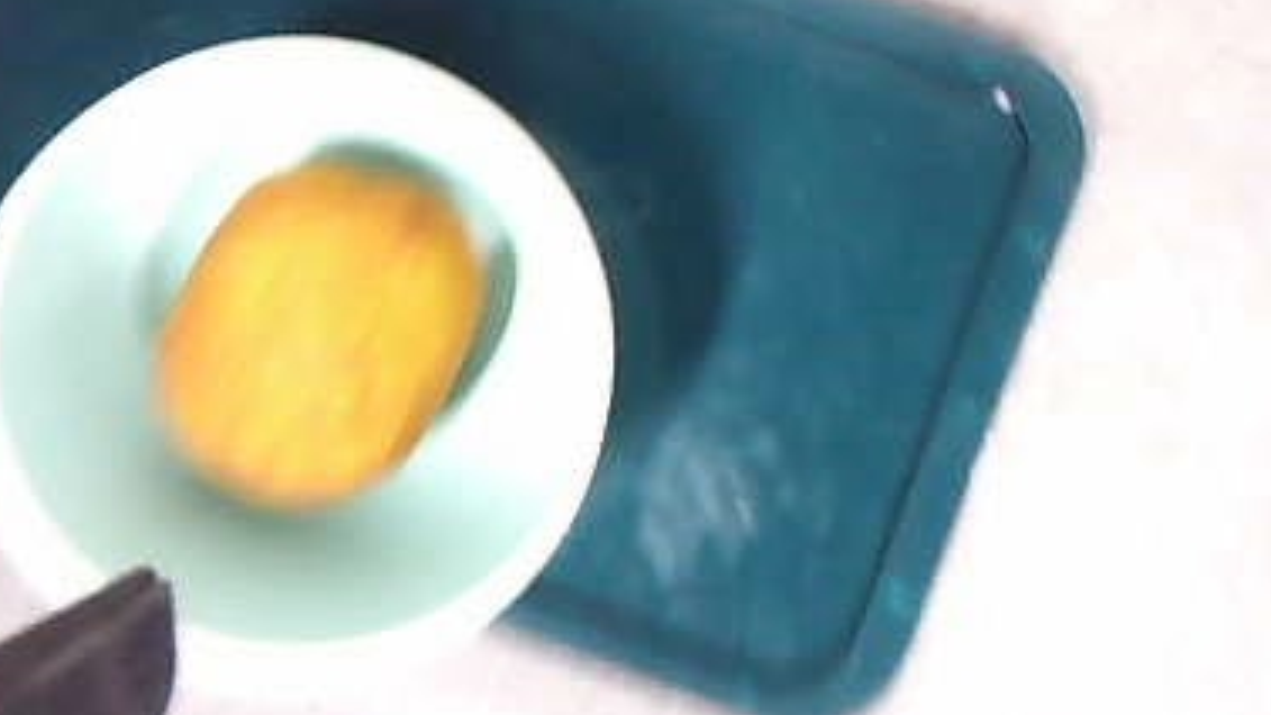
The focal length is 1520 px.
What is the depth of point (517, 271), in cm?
31.4
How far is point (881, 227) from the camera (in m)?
0.338
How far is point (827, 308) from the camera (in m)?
0.338
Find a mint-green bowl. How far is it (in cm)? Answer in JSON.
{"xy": [65, 456], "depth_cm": 29.8}
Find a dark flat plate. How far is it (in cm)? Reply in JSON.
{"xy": [777, 220], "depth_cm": 33.8}
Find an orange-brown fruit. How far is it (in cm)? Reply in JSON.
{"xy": [318, 328], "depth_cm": 29.4}
